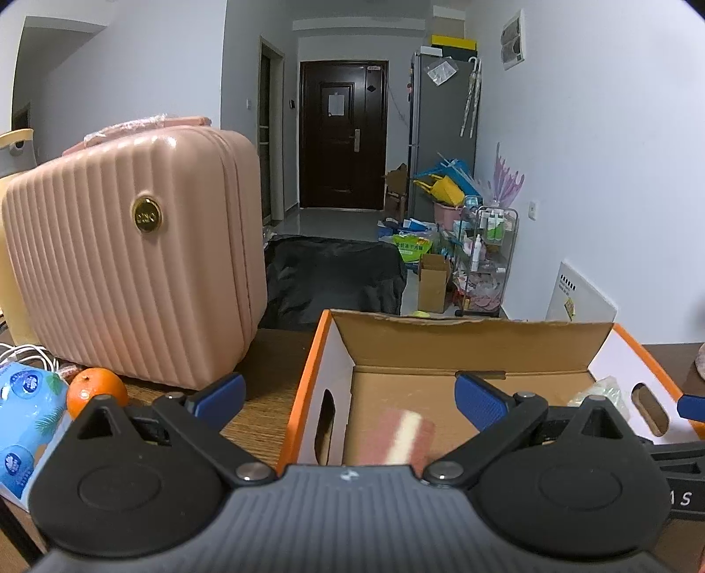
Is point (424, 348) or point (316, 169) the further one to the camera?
point (316, 169)

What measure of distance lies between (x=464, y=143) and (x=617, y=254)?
1.95 metres

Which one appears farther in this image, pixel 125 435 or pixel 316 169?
pixel 316 169

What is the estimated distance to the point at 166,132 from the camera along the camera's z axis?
182mm

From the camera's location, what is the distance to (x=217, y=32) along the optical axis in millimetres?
1712

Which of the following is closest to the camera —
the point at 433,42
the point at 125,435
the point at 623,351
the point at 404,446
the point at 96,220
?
the point at 125,435

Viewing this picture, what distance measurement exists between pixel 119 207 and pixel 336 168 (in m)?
4.38

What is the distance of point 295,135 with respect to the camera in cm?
398.2

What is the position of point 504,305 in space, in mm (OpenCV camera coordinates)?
(902, 66, 1790)

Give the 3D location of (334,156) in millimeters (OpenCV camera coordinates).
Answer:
(-220, -1856, 4179)

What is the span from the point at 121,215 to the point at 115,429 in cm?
19.1

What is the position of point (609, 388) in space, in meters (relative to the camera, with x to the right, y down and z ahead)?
(0.218, 0.079, 0.206)

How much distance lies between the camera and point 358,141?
4067 millimetres

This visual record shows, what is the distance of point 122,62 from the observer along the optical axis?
5.788 ft

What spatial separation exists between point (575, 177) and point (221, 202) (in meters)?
1.33

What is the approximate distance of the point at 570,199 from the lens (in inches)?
42.62

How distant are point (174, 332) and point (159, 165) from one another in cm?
13.1

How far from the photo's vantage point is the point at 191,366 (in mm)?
252

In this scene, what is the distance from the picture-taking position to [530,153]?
4.684 ft

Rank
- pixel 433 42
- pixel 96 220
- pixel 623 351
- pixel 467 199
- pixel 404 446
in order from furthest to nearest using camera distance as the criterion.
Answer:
pixel 433 42
pixel 467 199
pixel 623 351
pixel 96 220
pixel 404 446

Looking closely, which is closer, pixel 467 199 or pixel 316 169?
pixel 467 199

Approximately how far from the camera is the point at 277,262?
108.7cm

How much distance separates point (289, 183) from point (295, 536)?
4.29 m
